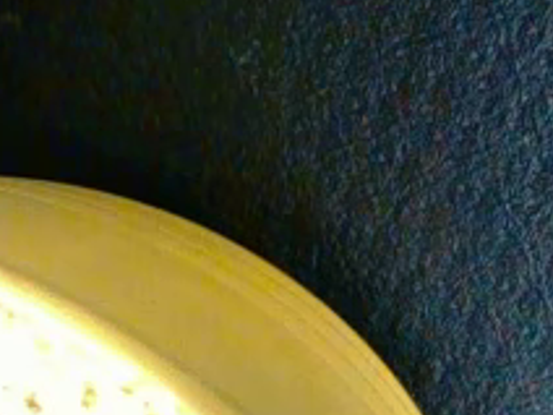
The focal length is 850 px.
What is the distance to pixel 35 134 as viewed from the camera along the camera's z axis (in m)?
0.115

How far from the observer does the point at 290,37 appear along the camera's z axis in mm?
103

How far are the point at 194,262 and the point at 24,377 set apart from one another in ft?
0.099

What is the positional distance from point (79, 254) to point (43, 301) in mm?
12

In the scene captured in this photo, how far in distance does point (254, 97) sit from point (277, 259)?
0.069 feet

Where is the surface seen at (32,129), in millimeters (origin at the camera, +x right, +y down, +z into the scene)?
(-28, -9, 115)

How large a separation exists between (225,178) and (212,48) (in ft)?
0.052

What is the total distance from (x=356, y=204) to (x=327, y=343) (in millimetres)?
18

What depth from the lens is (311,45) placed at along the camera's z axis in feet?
0.338

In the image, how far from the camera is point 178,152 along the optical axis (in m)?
0.111

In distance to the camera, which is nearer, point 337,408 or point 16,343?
point 337,408

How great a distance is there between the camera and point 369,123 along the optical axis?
10.4cm

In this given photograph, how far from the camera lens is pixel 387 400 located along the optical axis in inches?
4.10

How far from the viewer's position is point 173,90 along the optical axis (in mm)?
109

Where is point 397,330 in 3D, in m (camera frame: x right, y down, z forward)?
(0.016, 0.016, 0.112)

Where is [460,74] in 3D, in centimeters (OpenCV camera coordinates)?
(2.2, -1.6, 10.0)

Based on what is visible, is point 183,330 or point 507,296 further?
point 507,296

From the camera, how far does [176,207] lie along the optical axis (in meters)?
0.114

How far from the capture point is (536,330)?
108 millimetres
